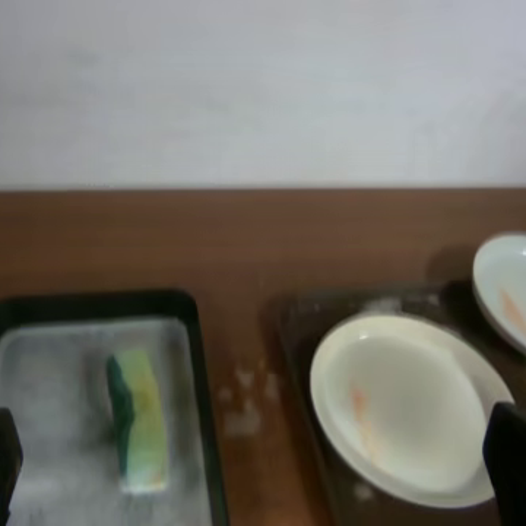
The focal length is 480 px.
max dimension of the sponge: 0.106m
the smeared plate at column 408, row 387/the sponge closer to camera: the sponge
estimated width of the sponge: 0.036m
